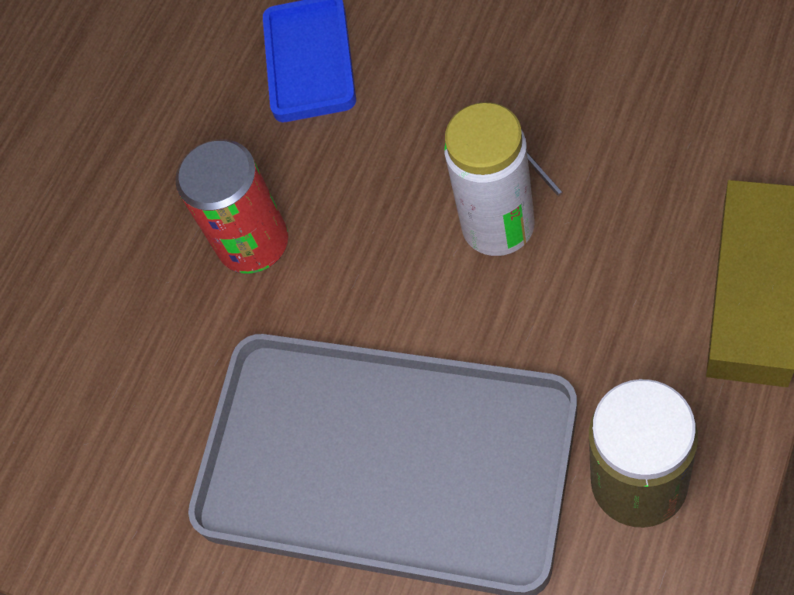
Depth estimate for the tray seen at <388, 463>, please. (in cm)
=> 97.0
Depth estimate for the can seen at <232, 205>, please. (in cm)
=> 96.3
Depth estimate for the spot at pixel <314, 509>, please. (in cm)
=> 96.3
Depth estimate for the spot at pixel <323, 14>, please. (in cm)
=> 117.5
Depth estimate for the jar seen at <642, 452>, please. (in cm)
=> 80.9
